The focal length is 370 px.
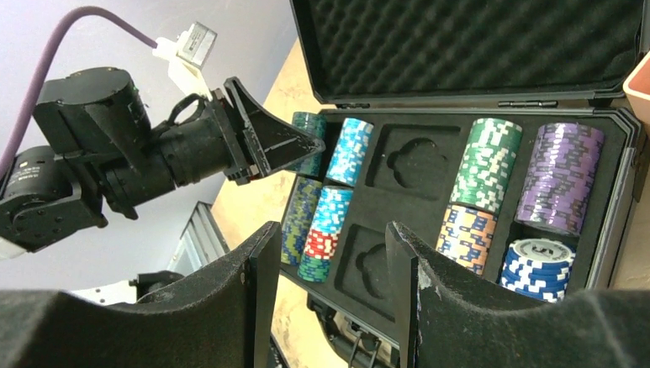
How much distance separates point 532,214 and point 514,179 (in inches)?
1.43

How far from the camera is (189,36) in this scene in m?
0.35

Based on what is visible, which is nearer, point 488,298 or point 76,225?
point 488,298

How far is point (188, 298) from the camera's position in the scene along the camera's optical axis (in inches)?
2.77

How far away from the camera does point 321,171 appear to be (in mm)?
457

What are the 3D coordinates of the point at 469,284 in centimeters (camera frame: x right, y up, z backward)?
(3.3, -2.3, -8.0)

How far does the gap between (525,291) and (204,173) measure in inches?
11.52

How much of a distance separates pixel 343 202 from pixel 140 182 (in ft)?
0.63

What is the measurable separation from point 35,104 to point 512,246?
356 millimetres

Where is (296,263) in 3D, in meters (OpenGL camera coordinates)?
(-0.032, -0.091, -0.417)

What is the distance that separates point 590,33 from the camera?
0.24 metres

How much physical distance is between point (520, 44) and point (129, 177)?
0.34 metres

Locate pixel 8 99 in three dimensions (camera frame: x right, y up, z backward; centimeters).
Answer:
(-47.4, 12.7, -56.1)

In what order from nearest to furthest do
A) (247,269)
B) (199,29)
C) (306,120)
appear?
(247,269) < (199,29) < (306,120)

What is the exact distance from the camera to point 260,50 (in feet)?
2.32

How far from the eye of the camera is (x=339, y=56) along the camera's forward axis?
43.2cm

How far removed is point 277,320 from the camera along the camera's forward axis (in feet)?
1.64

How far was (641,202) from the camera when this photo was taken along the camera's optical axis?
0.24 metres

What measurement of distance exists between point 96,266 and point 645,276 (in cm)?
86.1

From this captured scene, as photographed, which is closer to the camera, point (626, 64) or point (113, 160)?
point (626, 64)

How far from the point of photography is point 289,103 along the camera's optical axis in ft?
2.08

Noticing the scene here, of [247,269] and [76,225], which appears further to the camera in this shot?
[76,225]

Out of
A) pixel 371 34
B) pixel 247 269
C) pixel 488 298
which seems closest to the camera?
pixel 488 298
